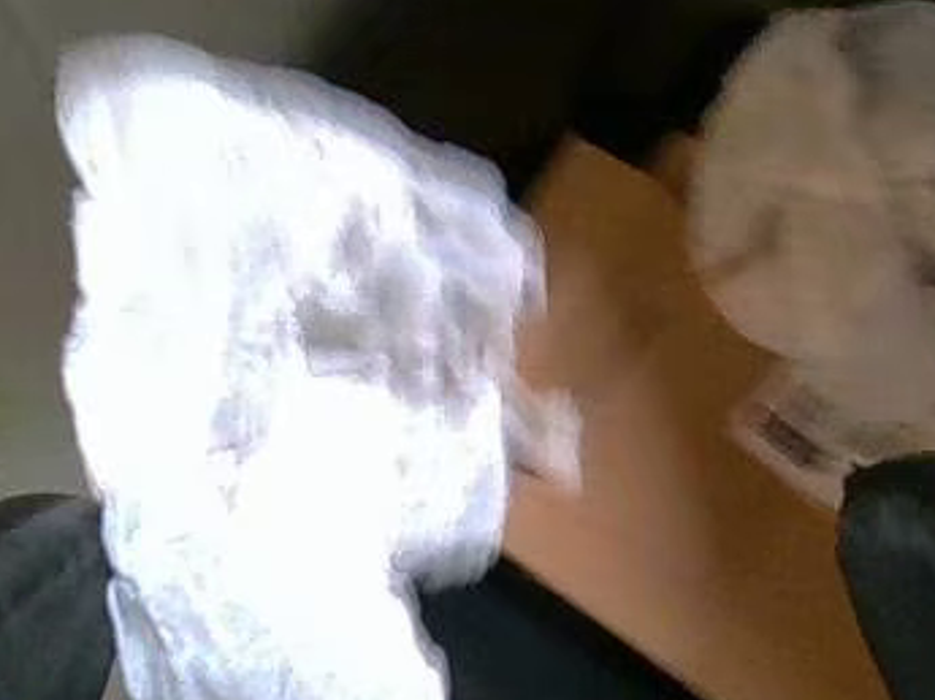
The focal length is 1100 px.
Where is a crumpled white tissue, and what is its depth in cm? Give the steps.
Position in the image: (868, 245)
Edge pixels: (806, 377), (927, 2)
Size in the image = sqrt((927 - 806)**2 + (377 - 2)**2) = 394 px
True size ~ 10.0 cm
Depth = focal length * true size / size in the image = 1100 * 10.0 / 394 = 27.9 cm
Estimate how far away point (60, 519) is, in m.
0.093
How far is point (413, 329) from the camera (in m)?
0.128
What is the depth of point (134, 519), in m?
0.102
